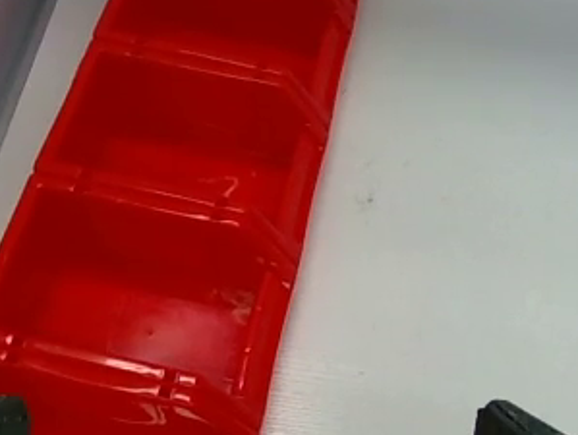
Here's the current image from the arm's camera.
Tell me how far into the scene point (229, 306) sits, measured from the camera. Reply in plain English.
Answer: Close to 52.2 centimeters.
Which is nearer to us in this shot, point (445, 87) or point (393, 372)? Reply in plain English.
Answer: It looks like point (393, 372) is nearer.
How far is point (271, 250) from me, looking through this camera? Reply in plain English.
Answer: 49.2 centimeters from the camera.
how far away is point (111, 302) from the camera in this shot
Reply in plain English.
Answer: Roughly 51.9 centimeters.
